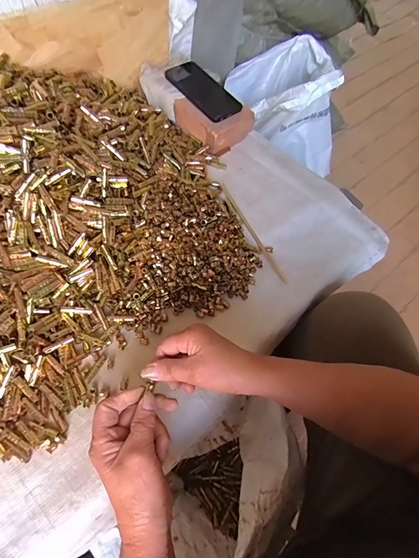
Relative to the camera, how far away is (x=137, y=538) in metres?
0.281

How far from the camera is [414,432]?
32.7 cm

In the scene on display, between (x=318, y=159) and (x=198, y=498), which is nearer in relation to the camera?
(x=198, y=498)

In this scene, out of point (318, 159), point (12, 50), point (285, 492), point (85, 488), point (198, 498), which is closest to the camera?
point (85, 488)

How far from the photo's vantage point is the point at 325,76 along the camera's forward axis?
661mm

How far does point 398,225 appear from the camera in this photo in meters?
1.292

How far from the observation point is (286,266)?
0.525 m

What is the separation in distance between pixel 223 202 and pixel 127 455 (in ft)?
1.344

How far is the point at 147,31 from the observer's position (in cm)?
59.8

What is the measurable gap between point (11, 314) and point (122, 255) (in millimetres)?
159

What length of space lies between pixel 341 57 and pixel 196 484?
1.228m

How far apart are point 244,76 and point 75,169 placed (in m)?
0.609

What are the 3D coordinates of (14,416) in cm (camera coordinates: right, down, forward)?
(-23.7, 16.7, 39.3)

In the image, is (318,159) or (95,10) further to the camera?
(318,159)

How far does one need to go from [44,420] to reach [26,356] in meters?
0.082

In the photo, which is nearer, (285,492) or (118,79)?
(285,492)

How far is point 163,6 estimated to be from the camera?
583 mm

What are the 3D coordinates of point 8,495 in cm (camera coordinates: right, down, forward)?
(-22.4, 24.2, 36.2)

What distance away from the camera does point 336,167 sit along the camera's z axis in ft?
4.993

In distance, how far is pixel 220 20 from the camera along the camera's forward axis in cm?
69.7

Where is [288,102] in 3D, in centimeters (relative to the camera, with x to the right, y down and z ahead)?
(17.2, -38.4, 70.3)

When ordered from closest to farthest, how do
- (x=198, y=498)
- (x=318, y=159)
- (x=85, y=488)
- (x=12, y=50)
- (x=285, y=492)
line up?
(x=85, y=488), (x=285, y=492), (x=12, y=50), (x=198, y=498), (x=318, y=159)

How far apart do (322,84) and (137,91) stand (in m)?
0.384
